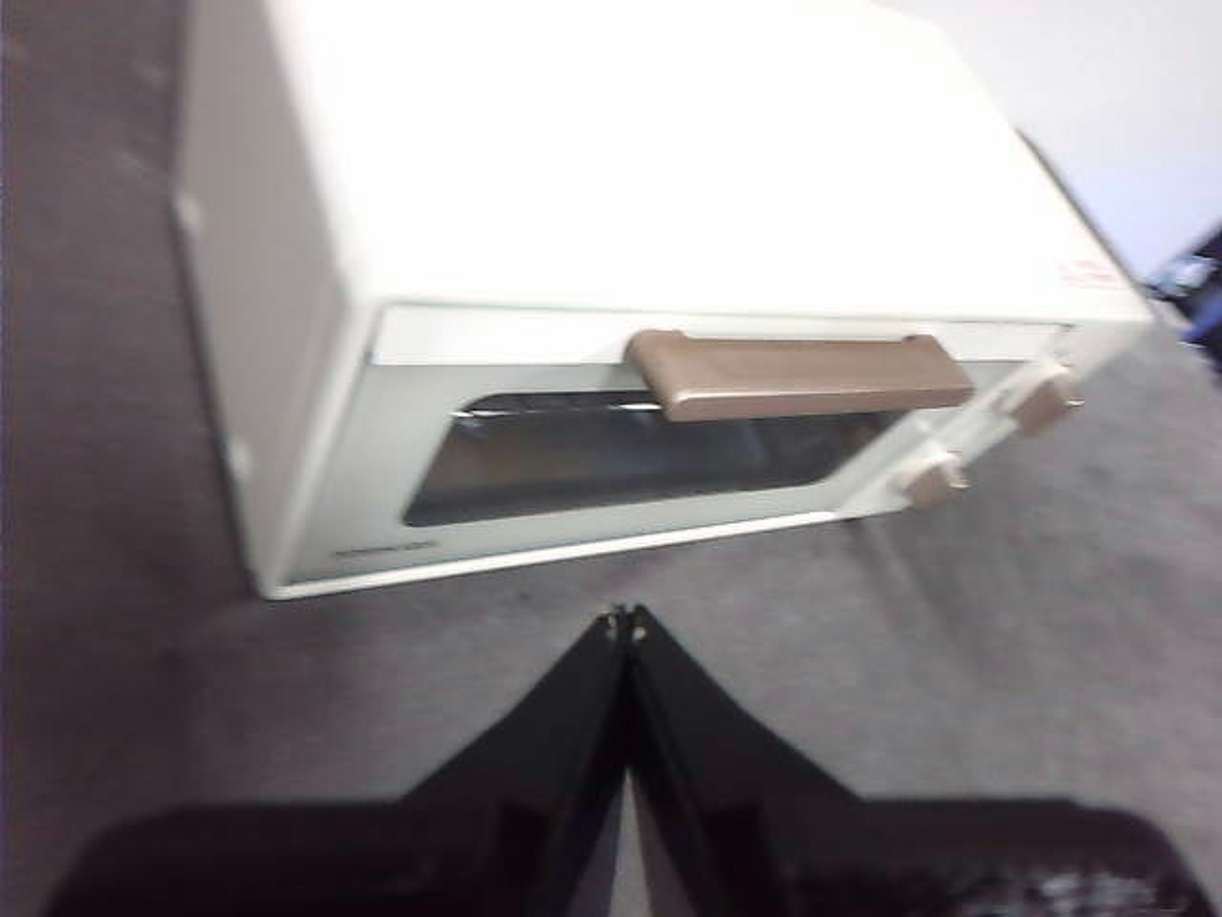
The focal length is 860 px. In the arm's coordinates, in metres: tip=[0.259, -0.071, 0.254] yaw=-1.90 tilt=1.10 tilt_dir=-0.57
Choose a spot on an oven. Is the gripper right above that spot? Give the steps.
Oven: at (648, 287)
Where the gripper would land: below the image
Error right in the image ~ 0.024 m
Error up in the image ~ 0.135 m
Image right, in the arm's axes = (cos(yaw), sin(yaw)) = (cos(-1.90), sin(-1.90)) = (-0.323, -0.946)
Image up, in the arm's axes = (-sin(yaw), cos(yaw)) = (0.946, -0.323)
Move = error right * image right + error up * image up = 0.024 * (-0.323, -0.946) + 0.135 * (0.946, -0.323) = (0.120, -0.066) m
New position = tip + move = (0.259, -0.071) + (0.120, -0.066) = (0.379, -0.137) m
Distance to move = sqrt(0.120**2 + (-0.066)**2) = 0.137 m
Lined up (within 0.02 m)? 0.137 >= 0.02, so no
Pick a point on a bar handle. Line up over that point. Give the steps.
Bar handle: at (802, 375)
Where the gripper would land: below the image
Error right in the image ~ 0.082 m
Error up in the image ~ 0.135 m
Image right, in the arm's axes = (cos(yaw), sin(yaw)) = (cos(-1.90), sin(-1.90)) = (-0.323, -0.946)
Image up, in the arm's axes = (-sin(yaw), cos(yaw)) = (0.946, -0.323)
Move = error right * image right + error up * image up = 0.082 * (-0.323, -0.946) + 0.135 * (0.946, -0.323) = (0.101, -0.121) m
New position = tip + move = (0.259, -0.071) + (0.101, -0.121) = (0.360, -0.192) m
Distance to move = sqrt(0.101**2 + (-0.121)**2) = 0.158 m
Lined up already (within 0.02 m)? 0.158 >= 0.02, so no
